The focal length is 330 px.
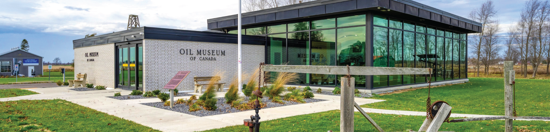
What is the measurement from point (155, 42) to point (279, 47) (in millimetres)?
6032

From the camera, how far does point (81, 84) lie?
55.7 ft

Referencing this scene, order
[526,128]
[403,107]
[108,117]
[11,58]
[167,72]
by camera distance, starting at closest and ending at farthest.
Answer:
1. [526,128]
2. [108,117]
3. [403,107]
4. [167,72]
5. [11,58]

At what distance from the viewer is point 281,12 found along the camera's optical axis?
15695 millimetres

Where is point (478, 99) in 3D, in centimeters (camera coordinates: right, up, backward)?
(726, -118, -1191)

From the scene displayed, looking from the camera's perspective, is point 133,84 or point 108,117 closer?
point 108,117

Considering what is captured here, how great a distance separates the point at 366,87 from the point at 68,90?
13298 mm

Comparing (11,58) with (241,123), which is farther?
(11,58)

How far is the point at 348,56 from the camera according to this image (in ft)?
46.5

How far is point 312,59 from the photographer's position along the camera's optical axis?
15477mm

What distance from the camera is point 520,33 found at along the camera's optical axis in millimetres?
35156

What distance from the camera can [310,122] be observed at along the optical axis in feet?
22.8

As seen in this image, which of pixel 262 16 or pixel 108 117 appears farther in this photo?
pixel 262 16

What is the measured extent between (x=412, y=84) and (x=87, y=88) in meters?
15.6

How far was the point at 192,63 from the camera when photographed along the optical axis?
14.7 m

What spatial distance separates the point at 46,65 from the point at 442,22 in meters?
82.5

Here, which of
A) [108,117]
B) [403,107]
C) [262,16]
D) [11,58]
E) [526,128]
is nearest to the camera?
[526,128]

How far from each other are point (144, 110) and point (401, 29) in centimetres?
1153

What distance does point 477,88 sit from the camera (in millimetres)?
16562

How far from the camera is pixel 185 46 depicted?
14344 mm

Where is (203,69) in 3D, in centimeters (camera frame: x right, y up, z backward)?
(-321, -14, -1509)

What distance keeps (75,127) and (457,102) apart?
34.9ft

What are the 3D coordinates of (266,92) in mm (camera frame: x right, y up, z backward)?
(-286, -872, -11180)
